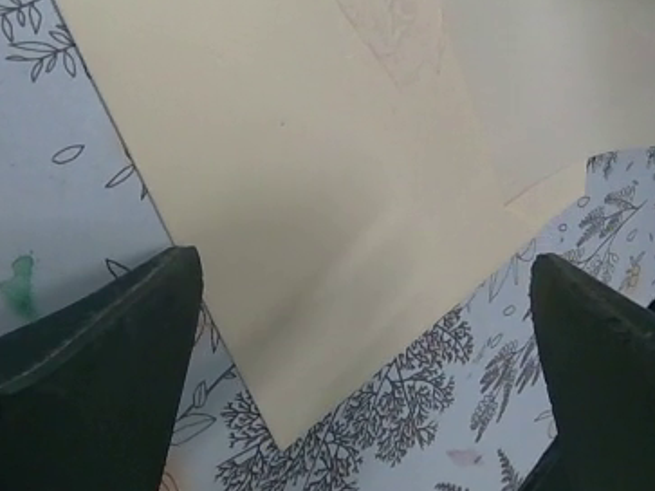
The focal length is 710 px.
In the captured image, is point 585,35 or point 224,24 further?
point 585,35

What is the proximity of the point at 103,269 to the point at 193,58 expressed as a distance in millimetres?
46

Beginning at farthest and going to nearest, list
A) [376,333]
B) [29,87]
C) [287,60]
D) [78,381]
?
[376,333] → [287,60] → [29,87] → [78,381]

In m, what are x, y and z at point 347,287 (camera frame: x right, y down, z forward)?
(0.005, 0.011, 0.183)

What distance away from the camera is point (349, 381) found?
0.191m

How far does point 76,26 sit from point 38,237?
40mm

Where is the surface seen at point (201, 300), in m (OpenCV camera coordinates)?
(-0.027, 0.012, 0.157)

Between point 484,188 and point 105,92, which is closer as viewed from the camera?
point 105,92

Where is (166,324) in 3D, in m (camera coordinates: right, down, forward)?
(-0.029, 0.014, 0.131)

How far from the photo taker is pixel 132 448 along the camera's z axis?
0.378ft

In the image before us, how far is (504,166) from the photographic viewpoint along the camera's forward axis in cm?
20.8

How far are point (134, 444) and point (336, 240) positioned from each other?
0.077 meters

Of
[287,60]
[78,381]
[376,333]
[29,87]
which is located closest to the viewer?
[78,381]

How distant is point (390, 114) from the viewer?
0.178m

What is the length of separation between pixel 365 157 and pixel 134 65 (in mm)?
62

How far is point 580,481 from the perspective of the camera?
116 mm

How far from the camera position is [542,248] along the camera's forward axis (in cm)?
22.9

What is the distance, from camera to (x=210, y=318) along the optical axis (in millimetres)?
162

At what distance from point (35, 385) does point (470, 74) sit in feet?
0.474

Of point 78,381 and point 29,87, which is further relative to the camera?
point 29,87

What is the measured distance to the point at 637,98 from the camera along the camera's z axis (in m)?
0.229

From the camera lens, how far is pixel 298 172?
16.6 centimetres

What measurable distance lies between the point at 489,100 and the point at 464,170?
2.1 cm
